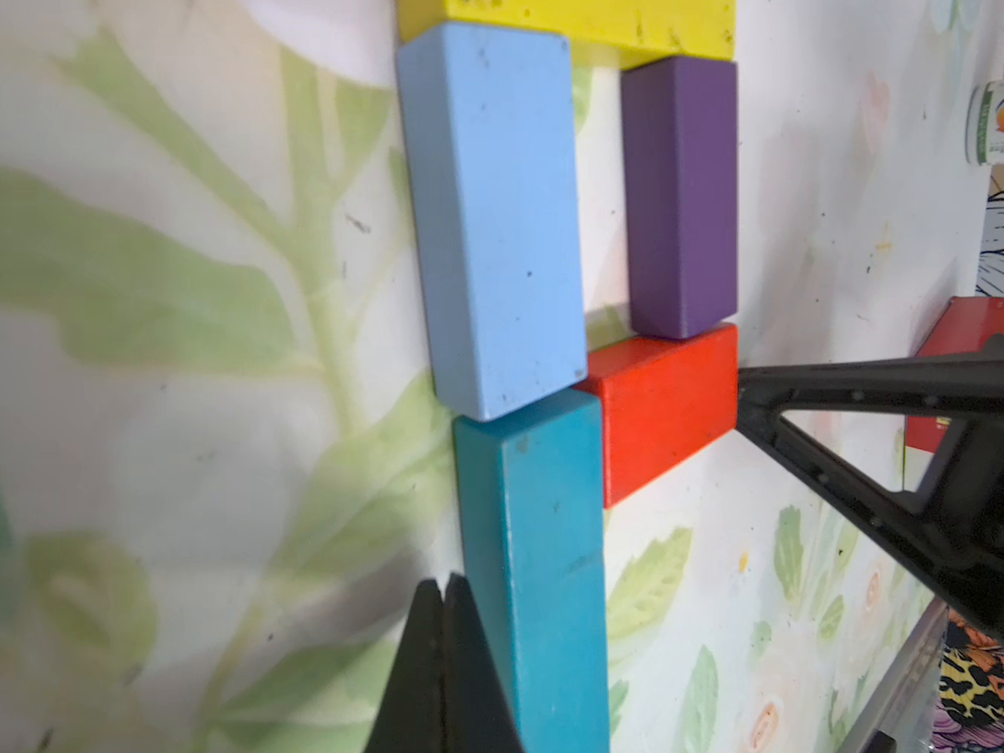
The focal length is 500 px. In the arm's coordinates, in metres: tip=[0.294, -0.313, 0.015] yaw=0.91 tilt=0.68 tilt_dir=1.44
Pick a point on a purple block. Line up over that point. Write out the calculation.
Purple block: pixel (679, 196)
Where the gripper would land: (424, 584)
Error right in the image ≈ 0.064 m
Error up in the image ≈ 0.075 m
Image right, in the arm's axes = (cos(yaw), sin(yaw)) = (cos(0.91), sin(0.91)) = (0.614, 0.790)
Image up, in the arm's axes = (-sin(yaw), cos(yaw)) = (-0.790, 0.614)
Move = error right × image right + error up × image up = 0.064 × (0.614, 0.790) + 0.075 × (-0.790, 0.614) = (-0.020, 0.097) m
New position = tip + move = (0.294, -0.313) + (-0.020, 0.097) = (0.274, -0.216) m
Distance to move = √((-0.020)² + 0.097²) = 0.099 m
Already lined up (within 0.02 m)? 0.099 ≥ 0.02, so no
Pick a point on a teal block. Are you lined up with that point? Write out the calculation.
Teal block: pixel (538, 590)
Where the gripper would land: (424, 584)
Error right in the image ≈ 0.020 m
Error up in the image ≈ -0.001 m
Image right, in the arm's axes = (cos(yaw), sin(yaw)) = (cos(0.91), sin(0.91)) = (0.614, 0.790)
Image up, in the arm's axes = (-sin(yaw), cos(yaw)) = (-0.790, 0.614)
Move = error right × image right + error up × image up = 0.020 × (0.614, 0.790) + (-0.001) × (-0.790, 0.614) = (0.013, 0.015) m
New position = tip + move = (0.294, -0.313) + (0.013, 0.015) = (0.307, -0.298) m
Distance to move = √(0.013² + 0.015²) = 0.01985 m
Lined up (within 0.02 m)? 0.01985 < 0.02, so yes
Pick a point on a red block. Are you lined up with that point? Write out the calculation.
Red block: pixel (661, 412)
Where the gripper would land: (424, 584)
Error right in the image ≈ 0.060 m
Error up in the image ≈ 0.027 m
Image right, in the arm's axes = (cos(yaw), sin(yaw)) = (cos(0.91), sin(0.91)) = (0.614, 0.790)
Image up, in the arm's axes = (-sin(yaw), cos(yaw)) = (-0.790, 0.614)
Move = error right × image right + error up × image up = 0.060 × (0.614, 0.790) + 0.027 × (-0.790, 0.614) = (0.016, 0.064) m
New position = tip + move = (0.294, -0.313) + (0.016, 0.064) = (0.310, -0.249) m
Distance to move = √(0.016² + 0.064²) = 0.066 m
Lined up (within 0.02 m)? 0.066 ≥ 0.02, so no
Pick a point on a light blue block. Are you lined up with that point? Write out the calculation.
Light blue block: pixel (495, 219)
Where the gripper would land: (424, 584)
Error right in the image ≈ 0.008 m
Error up in the image ≈ 0.068 m
Image right, in the arm's axes = (cos(yaw), sin(yaw)) = (cos(0.91), sin(0.91)) = (0.614, 0.790)
Image up, in the arm's axes = (-sin(yaw), cos(yaw)) = (-0.790, 0.614)
Move = error right × image right + error up × image up = 0.008 × (0.614, 0.790) + 0.068 × (-0.790, 0.614) = (-0.049, 0.048) m
New position = tip + move = (0.294, -0.313) + (-0.049, 0.048) = (0.245, -0.265) m
Distance to move = √((-0.049)² + 0.048²) = 0.069 m
Lined up (within 0.02 m)? 0.069 ≥ 0.02, so no
